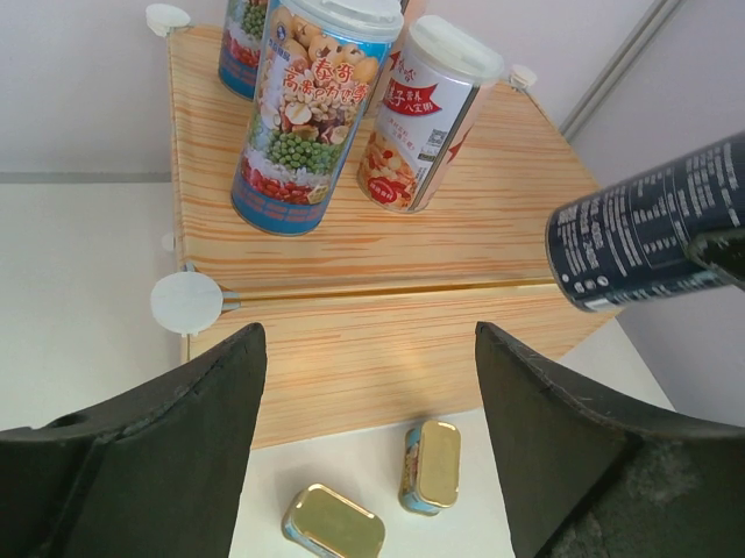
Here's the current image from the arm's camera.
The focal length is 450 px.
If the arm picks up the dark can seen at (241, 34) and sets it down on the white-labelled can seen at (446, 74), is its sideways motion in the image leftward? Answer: No
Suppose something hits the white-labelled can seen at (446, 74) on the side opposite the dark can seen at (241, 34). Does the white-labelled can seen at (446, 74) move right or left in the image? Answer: Left
